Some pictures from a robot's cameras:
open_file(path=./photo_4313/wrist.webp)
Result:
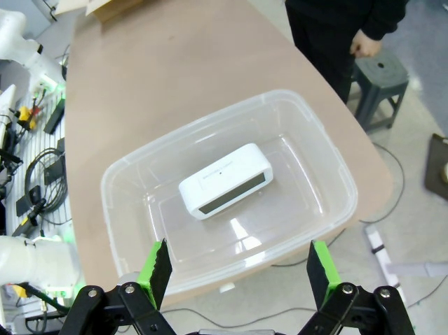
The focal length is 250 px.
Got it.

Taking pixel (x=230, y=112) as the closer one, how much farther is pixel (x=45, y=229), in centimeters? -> 28.5 cm
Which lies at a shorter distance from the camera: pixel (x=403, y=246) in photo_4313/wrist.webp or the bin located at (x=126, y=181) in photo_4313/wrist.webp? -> The bin located at (x=126, y=181) in photo_4313/wrist.webp
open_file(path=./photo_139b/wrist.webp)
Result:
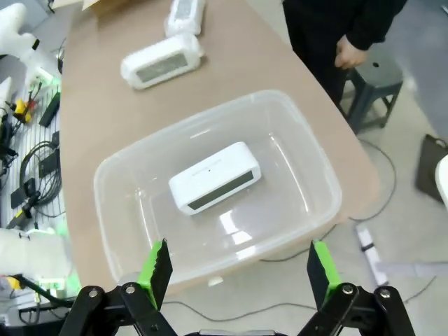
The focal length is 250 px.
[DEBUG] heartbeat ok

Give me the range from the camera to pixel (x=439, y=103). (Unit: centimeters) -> 129.2 cm
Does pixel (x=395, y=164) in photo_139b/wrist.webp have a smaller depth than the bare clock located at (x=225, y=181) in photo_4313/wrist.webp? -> No
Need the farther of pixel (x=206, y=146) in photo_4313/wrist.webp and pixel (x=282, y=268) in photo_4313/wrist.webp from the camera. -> Pixel (x=282, y=268) in photo_4313/wrist.webp
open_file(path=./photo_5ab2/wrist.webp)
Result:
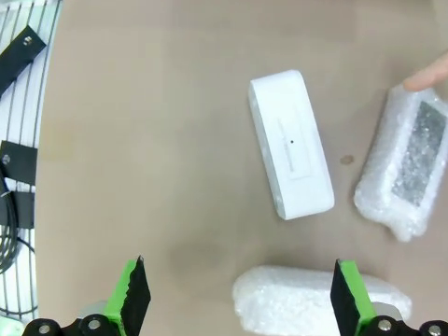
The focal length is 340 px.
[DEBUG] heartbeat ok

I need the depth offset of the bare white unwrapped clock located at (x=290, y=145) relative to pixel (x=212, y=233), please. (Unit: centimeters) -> -6.4 cm
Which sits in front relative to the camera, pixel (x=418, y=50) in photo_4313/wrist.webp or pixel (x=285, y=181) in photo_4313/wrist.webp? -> Pixel (x=285, y=181) in photo_4313/wrist.webp
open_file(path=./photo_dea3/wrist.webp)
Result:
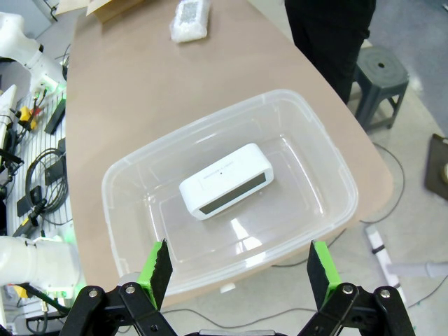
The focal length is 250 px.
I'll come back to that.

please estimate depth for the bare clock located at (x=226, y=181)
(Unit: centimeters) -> 35.1 cm
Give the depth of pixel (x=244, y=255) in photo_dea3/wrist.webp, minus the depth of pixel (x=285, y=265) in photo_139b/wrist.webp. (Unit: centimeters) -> -81.2 cm
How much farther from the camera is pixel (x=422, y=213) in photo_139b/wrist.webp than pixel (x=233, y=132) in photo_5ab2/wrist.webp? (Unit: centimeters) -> 75.3 cm
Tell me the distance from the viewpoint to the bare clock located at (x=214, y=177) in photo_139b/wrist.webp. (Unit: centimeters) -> 36.1 cm
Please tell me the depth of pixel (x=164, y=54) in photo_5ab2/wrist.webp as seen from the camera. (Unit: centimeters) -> 36.8 cm
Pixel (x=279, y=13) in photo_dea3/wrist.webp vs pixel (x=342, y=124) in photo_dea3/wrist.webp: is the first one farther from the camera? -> Yes
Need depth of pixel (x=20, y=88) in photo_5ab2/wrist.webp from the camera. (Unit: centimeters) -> 51.0 cm
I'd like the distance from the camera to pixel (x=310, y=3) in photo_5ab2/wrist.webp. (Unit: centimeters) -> 37.6 cm
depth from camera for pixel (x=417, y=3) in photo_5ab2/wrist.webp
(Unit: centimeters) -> 38.0 cm
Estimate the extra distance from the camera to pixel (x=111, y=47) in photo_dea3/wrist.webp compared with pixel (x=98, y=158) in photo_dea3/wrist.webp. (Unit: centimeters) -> 15.0 cm
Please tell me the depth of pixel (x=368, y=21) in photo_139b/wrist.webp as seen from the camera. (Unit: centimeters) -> 45.6 cm
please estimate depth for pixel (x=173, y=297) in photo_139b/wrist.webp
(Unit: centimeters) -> 123.4 cm
